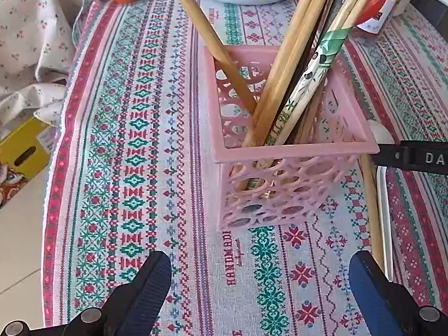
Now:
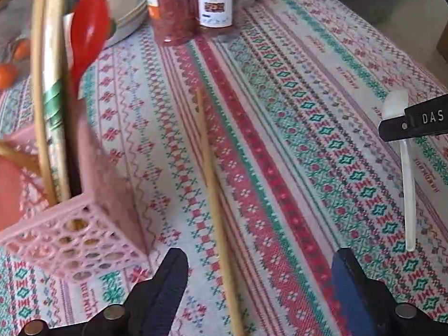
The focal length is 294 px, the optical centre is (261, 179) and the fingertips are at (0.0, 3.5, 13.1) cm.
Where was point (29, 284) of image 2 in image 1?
[144, 218]
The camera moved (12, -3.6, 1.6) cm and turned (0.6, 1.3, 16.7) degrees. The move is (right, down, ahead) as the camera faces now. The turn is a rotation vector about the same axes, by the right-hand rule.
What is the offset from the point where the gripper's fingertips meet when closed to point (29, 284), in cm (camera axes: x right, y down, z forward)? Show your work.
Match in image 1: (144, 218)
Lens distortion: too large to triangulate
Estimated depth: about 17.6 cm
Right of the camera: about -19.5 cm
Down from the camera: about 8.9 cm
Offset = (right, down, depth) - fingertips = (-19.5, 8.9, 17.6) - (0.0, 3.5, 13.1) = (-19.5, 5.4, 4.5) cm
Would the fingertips close on that exact spot? no
